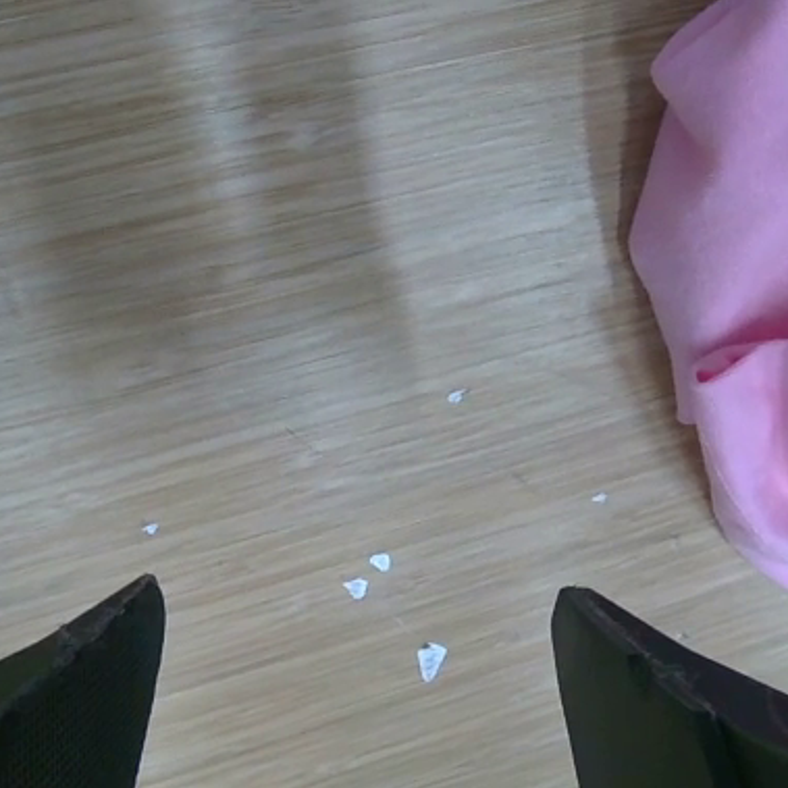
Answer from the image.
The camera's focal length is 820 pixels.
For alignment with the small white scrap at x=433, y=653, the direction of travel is right.
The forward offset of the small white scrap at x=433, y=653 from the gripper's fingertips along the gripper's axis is 4.2 centimeters.
